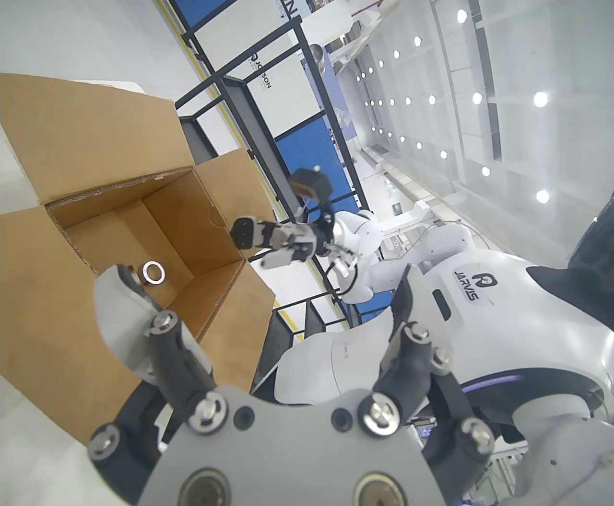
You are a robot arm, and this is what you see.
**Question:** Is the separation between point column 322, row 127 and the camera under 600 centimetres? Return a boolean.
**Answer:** true

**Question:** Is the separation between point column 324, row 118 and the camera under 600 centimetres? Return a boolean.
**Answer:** true

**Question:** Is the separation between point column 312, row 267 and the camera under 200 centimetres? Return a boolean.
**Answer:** false

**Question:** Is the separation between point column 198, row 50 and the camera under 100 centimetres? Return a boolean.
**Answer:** false

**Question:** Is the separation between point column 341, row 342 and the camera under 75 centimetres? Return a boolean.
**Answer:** true

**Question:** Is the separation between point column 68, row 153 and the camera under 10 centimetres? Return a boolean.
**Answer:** false

